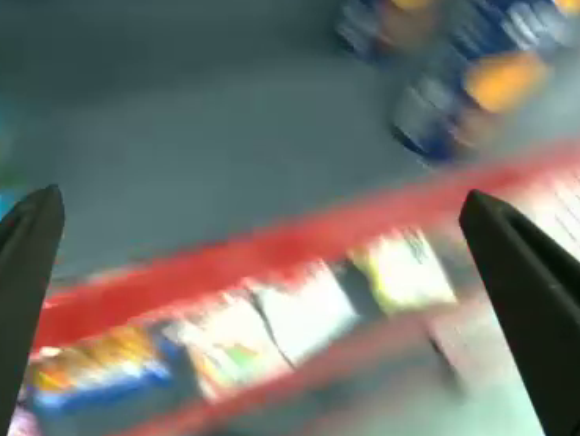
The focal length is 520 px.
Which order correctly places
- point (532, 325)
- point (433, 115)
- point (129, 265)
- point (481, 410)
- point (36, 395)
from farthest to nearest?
point (481, 410) → point (36, 395) → point (433, 115) → point (129, 265) → point (532, 325)

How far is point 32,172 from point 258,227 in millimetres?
151

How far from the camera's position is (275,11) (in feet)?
1.579

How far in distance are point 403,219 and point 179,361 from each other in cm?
39.7

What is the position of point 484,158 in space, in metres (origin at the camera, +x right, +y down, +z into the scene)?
(0.149, -0.046, 0.424)

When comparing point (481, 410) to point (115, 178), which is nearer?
point (115, 178)

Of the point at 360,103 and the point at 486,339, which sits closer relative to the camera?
the point at 360,103

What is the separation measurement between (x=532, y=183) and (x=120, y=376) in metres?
0.493

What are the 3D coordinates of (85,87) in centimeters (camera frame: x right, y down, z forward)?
(-15.3, -9.8, 37.3)

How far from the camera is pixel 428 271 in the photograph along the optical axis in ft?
2.795

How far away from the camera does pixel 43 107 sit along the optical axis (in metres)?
0.351

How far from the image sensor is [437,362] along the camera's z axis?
1.373 metres

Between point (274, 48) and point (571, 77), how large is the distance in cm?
28.3

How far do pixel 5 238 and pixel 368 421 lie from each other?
4.144 feet

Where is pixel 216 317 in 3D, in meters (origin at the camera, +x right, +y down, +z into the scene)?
(-0.102, 0.135, 0.693)

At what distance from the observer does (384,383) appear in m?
1.291

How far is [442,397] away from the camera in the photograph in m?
1.337

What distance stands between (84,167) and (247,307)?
0.423 m

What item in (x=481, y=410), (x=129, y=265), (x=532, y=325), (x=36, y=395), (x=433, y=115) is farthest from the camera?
(x=481, y=410)

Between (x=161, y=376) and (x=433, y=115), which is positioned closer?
(x=433, y=115)

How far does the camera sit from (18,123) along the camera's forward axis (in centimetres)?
33.7

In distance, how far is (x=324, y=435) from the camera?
1185 millimetres

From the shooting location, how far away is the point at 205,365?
669 mm
